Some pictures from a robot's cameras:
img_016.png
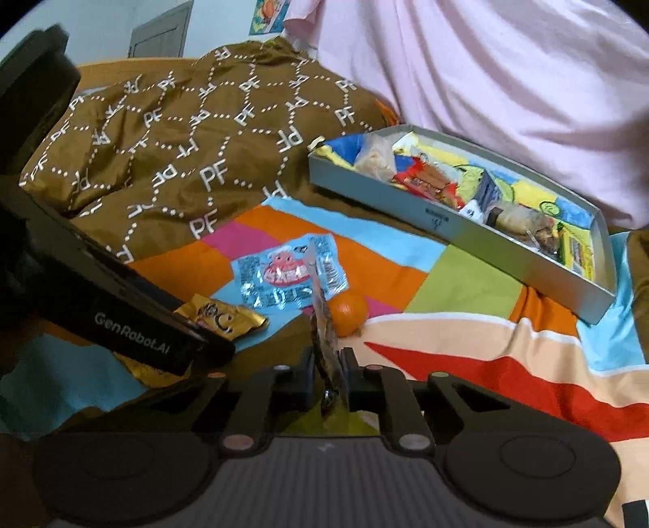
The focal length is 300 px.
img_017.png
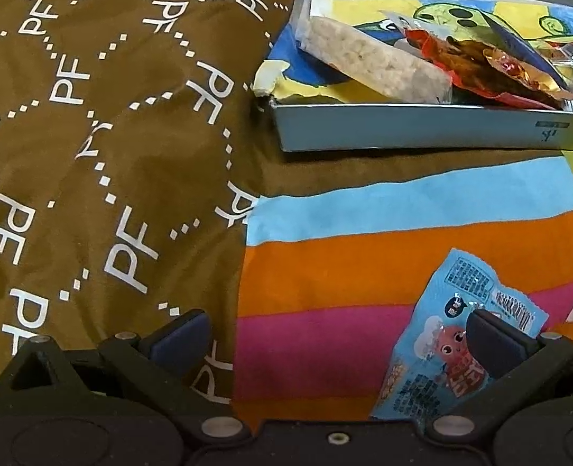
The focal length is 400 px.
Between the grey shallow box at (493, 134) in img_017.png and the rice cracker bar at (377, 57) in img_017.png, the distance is 8 cm.
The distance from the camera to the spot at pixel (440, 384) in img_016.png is 8 cm.
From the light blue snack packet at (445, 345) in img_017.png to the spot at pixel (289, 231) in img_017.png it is 10 cm.
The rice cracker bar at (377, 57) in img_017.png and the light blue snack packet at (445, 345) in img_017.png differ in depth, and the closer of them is the light blue snack packet.
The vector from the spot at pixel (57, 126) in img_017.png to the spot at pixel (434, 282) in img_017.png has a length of 23 cm.
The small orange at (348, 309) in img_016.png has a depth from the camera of 20 cm.
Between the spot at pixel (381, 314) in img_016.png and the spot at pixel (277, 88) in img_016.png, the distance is 37 cm.
